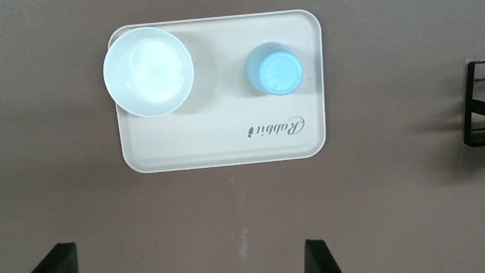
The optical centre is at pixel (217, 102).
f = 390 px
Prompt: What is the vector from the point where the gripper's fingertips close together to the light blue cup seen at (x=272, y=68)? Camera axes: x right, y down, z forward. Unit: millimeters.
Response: (77, -104, 304)

